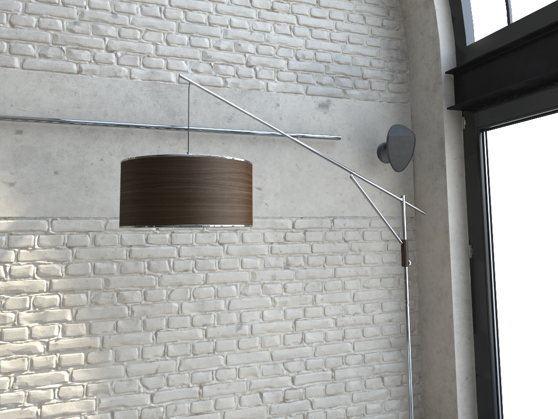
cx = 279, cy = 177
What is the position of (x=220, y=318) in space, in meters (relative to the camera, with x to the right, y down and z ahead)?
(-0.33, 0.81, 2.78)

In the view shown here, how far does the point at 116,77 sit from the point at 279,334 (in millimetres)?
1779

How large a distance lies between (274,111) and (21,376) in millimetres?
1987

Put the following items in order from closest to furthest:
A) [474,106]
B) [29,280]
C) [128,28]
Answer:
[29,280], [128,28], [474,106]

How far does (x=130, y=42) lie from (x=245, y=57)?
0.68 m

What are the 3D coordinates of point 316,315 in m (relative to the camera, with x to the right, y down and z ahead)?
(0.23, 0.84, 2.98)

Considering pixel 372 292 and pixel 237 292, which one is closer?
pixel 237 292

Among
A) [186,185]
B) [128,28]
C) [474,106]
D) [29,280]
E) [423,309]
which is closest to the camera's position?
[186,185]

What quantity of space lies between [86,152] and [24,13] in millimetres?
811

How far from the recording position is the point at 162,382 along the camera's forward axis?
2636 mm

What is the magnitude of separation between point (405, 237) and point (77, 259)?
1.83 m

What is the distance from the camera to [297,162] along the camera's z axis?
9.98 feet

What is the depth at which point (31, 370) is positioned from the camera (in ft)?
8.01

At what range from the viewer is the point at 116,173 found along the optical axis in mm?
2667

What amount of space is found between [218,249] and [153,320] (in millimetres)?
527

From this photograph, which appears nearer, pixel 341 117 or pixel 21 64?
pixel 21 64

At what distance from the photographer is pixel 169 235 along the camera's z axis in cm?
274

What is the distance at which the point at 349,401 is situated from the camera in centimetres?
300

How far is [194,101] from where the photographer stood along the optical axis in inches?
113

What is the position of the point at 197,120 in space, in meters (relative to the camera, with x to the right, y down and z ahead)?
(-0.48, -0.34, 2.85)

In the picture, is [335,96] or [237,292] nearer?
[237,292]

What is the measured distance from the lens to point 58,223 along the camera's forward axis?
2544 mm

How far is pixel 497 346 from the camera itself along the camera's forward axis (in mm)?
2813
